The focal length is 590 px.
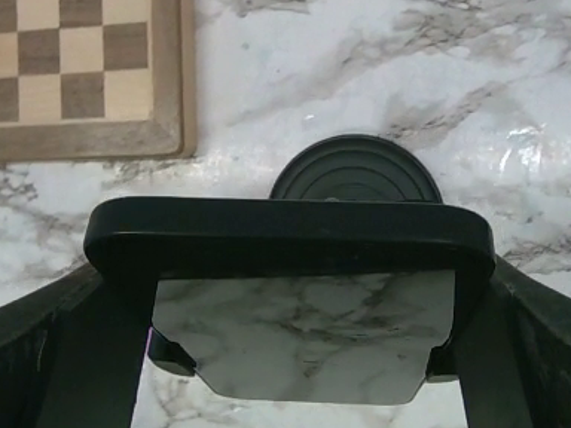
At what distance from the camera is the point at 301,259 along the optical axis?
108 mm

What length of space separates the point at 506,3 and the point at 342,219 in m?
0.303

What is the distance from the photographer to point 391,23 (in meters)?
0.360

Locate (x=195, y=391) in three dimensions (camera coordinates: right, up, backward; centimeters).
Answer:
(-5.9, -11.8, -40.3)

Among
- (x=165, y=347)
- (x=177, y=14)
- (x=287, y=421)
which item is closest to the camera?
(x=165, y=347)

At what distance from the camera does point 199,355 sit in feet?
0.540

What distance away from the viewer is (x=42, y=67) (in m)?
0.387

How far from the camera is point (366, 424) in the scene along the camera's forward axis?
14.93 inches

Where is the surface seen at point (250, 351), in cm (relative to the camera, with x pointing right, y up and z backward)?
(-0.9, -3.6, -15.9)

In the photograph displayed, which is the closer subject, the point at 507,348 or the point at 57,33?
the point at 507,348

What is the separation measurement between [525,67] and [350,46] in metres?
0.110

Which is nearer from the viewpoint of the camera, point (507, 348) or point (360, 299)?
point (507, 348)

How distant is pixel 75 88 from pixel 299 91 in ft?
0.479

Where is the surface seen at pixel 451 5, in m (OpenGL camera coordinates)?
(0.104, 0.131, -0.352)

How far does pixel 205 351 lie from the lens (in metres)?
0.160

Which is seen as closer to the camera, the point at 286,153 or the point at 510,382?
the point at 510,382

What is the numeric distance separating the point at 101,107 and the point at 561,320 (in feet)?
1.131

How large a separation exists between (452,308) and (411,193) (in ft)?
0.755

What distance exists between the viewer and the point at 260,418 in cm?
39.4

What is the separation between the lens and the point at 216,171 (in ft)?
1.283

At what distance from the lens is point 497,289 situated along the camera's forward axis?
103 millimetres

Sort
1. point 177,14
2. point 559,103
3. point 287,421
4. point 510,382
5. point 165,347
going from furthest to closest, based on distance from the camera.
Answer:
point 287,421
point 177,14
point 559,103
point 165,347
point 510,382

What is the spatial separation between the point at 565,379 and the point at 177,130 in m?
0.322
